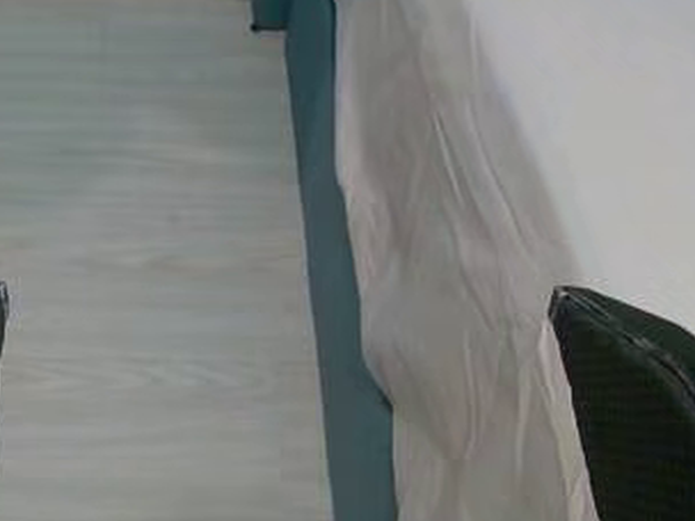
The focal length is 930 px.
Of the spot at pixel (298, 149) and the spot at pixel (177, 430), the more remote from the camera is the spot at pixel (298, 149).
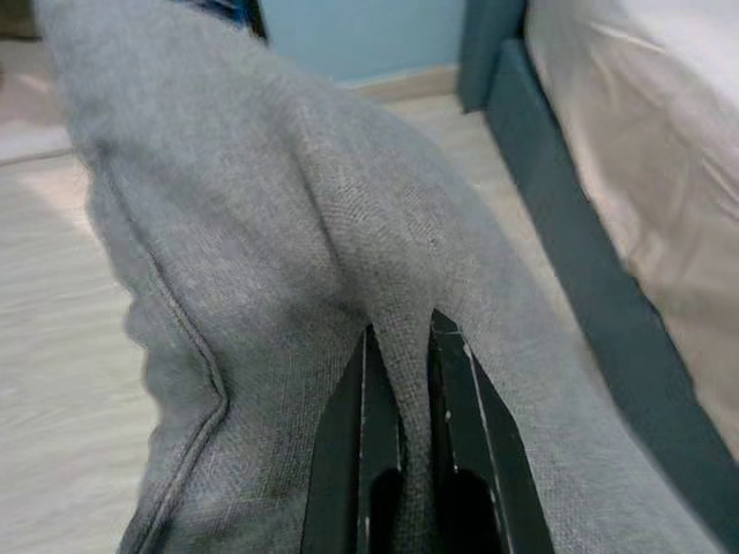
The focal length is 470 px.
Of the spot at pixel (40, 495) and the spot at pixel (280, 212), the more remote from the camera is the spot at pixel (40, 495).
